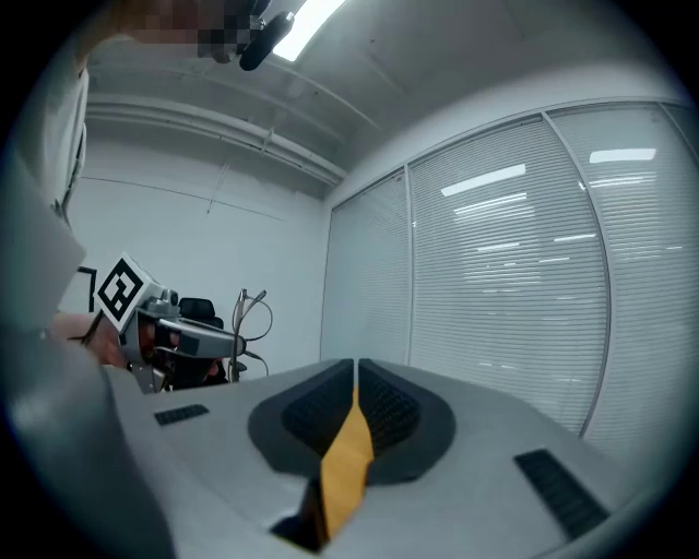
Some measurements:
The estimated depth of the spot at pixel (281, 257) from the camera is 177.5 centimeters.
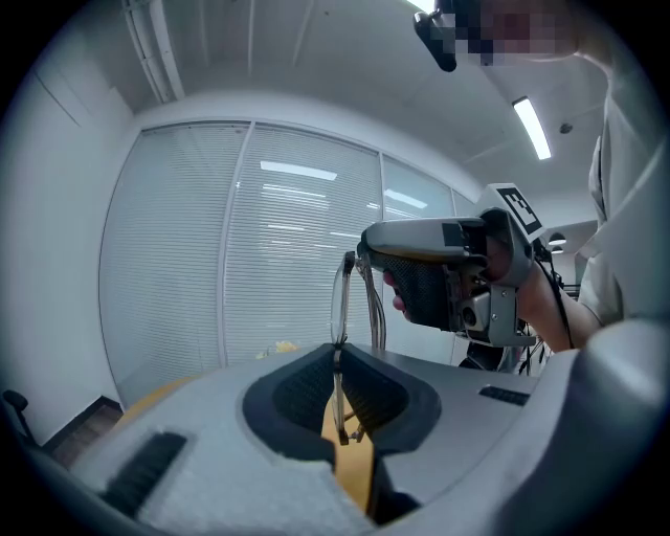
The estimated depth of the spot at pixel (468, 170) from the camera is 178.6 centimeters.
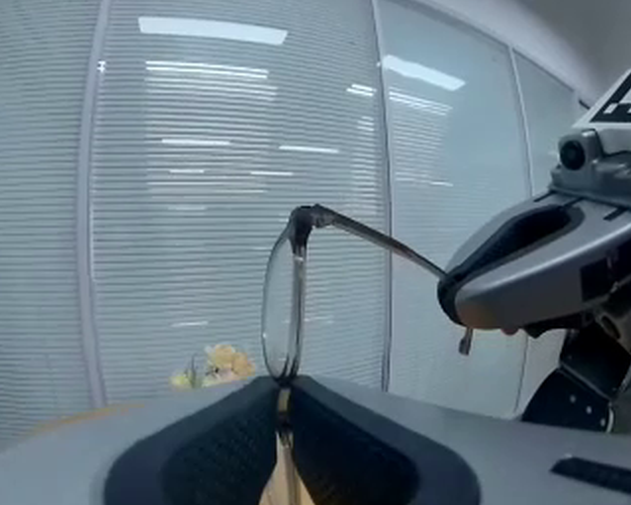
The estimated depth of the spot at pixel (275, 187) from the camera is 98.2 centimeters.
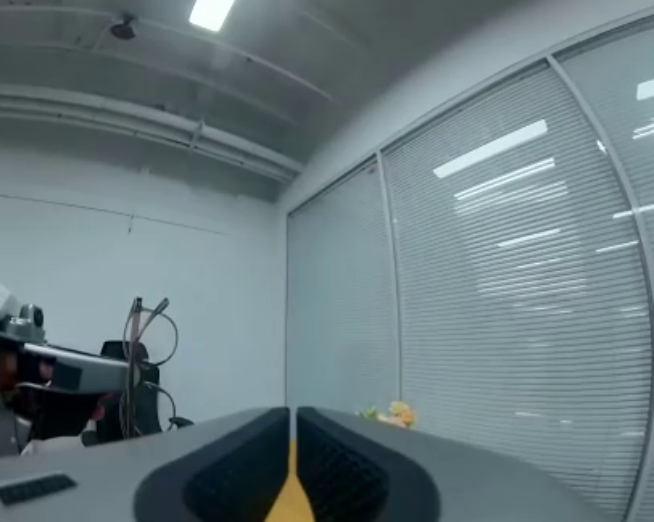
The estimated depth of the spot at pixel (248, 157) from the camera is 203.9 centimeters.
